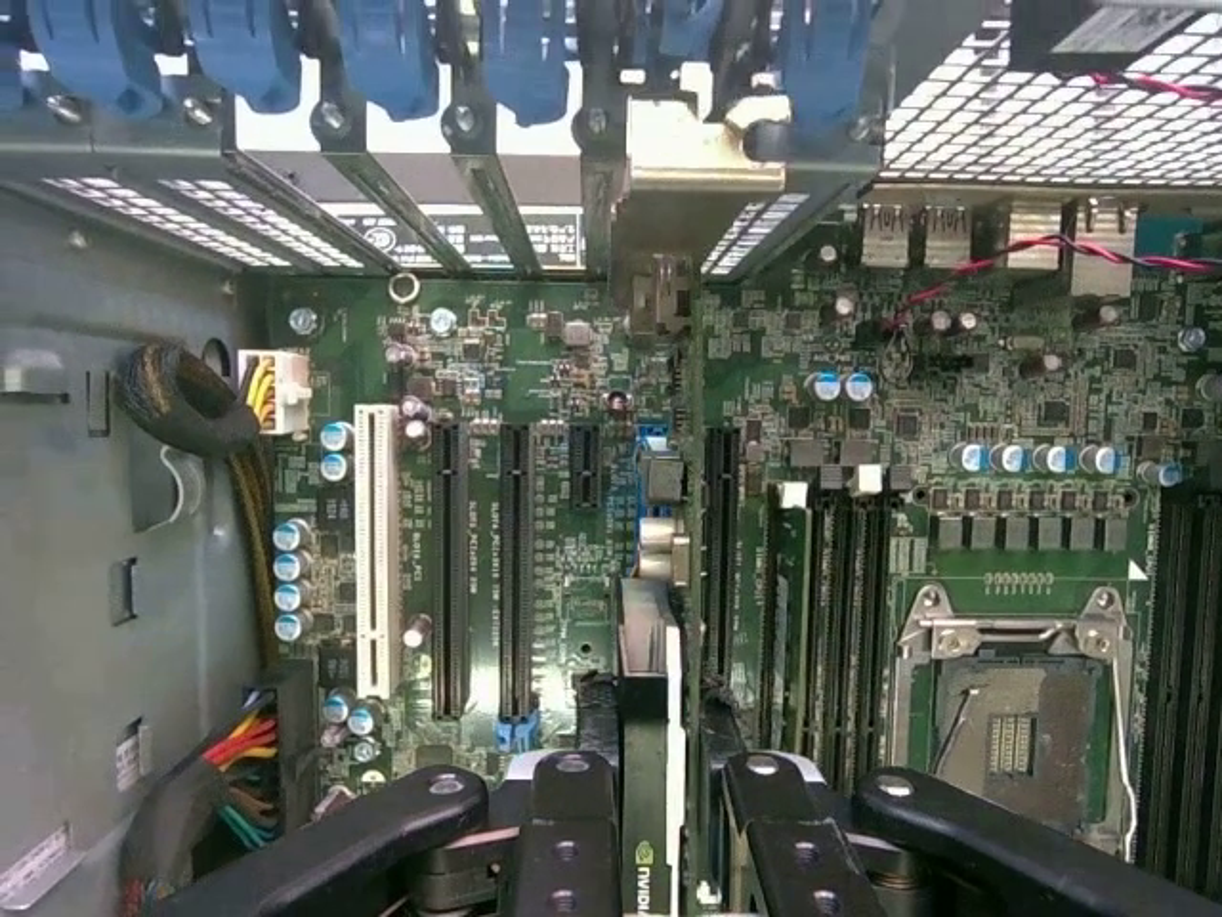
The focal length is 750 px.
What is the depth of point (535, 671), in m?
0.232
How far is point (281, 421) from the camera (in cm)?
20.4
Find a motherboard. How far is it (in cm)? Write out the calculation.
Location: (905, 495)
Edges: (275, 479), (1163, 556)
Size in the image = √((1163 - 275)² + (556 - 479)²) = 891 px
Physical size ≈ 27.7 cm
Depth = focal length × physical size / size in the image = 750 × 27.7 / 891 = 23.3 cm
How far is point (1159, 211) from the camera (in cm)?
20.4
